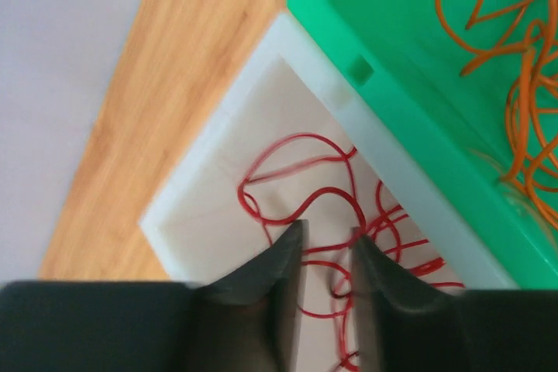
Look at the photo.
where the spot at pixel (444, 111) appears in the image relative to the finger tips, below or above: above
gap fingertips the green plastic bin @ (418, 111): 7.7 cm
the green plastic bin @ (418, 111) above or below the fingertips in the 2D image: above
